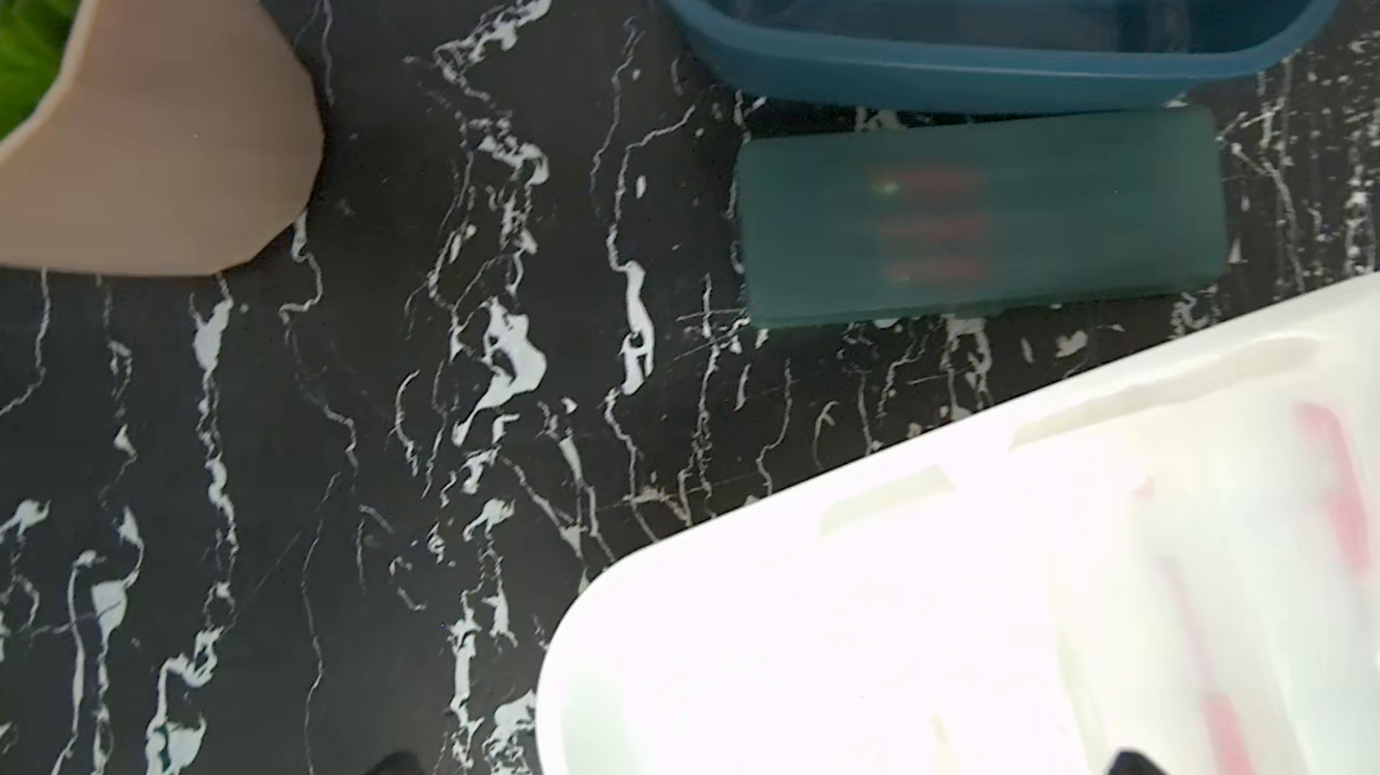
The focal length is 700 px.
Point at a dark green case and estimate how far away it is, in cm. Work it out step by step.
Pixel: (979, 219)
Edge pixels: (740, 236), (1223, 198)
Apparent span = sqrt((1223 - 740)**2 + (236 - 198)**2) = 484 px
Physical span ~ 19.4 cm
Distance = focal length * physical span / apparent span = 700 * 19.4 / 484 = 28.1 cm
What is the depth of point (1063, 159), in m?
0.278
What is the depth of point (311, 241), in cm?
29.3
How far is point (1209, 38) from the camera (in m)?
0.281
